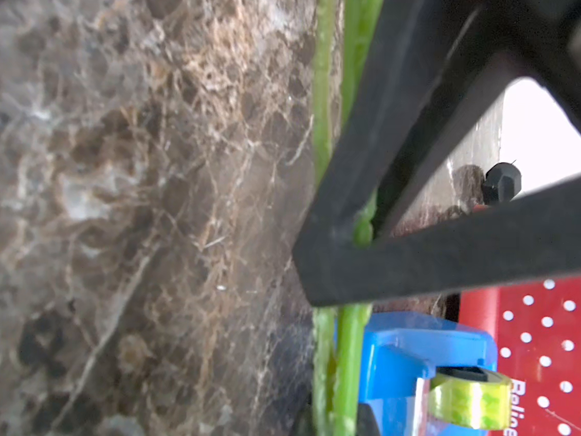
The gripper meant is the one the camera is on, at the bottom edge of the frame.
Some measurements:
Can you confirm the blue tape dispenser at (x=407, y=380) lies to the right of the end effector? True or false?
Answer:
True
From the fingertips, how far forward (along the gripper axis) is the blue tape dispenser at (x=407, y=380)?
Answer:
28 millimetres
